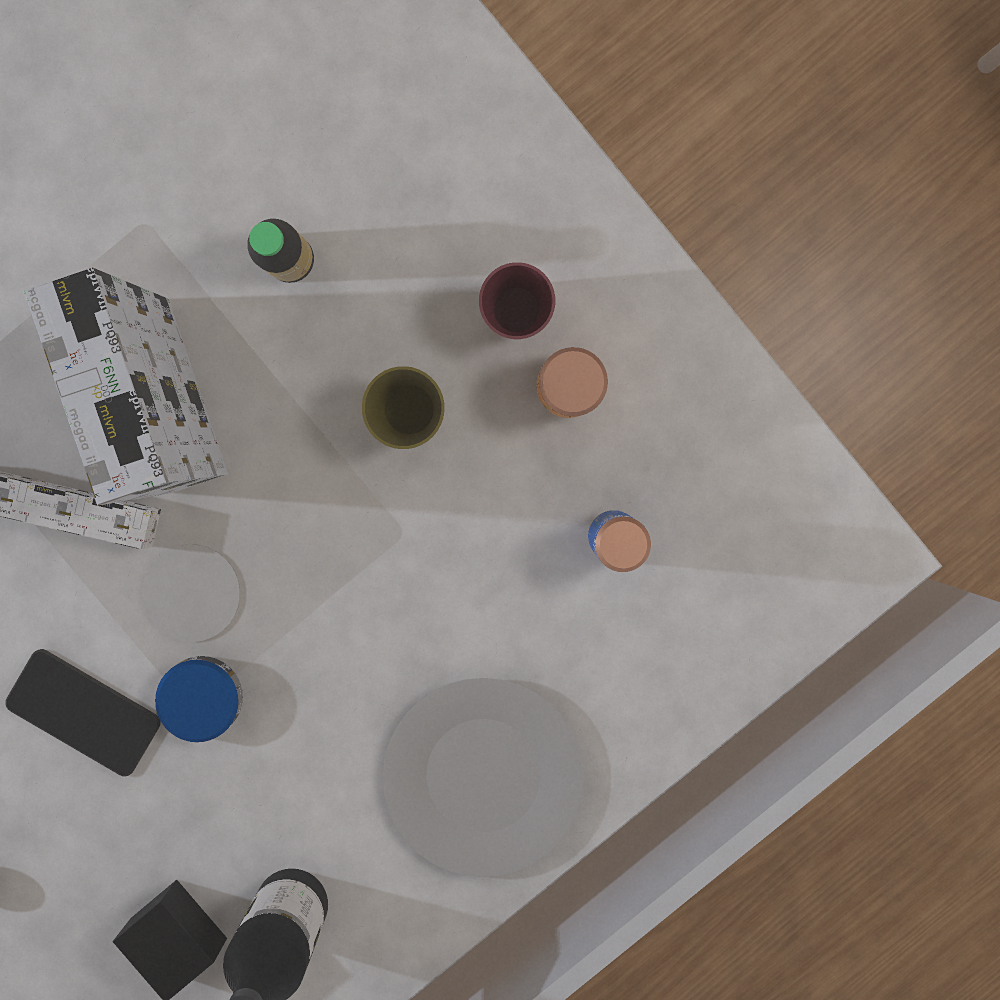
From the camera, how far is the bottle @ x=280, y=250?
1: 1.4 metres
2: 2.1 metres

1

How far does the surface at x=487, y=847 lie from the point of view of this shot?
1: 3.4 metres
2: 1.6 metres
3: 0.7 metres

2

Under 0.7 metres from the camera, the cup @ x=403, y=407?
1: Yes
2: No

2

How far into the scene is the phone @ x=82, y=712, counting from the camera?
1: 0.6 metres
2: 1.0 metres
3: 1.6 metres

3

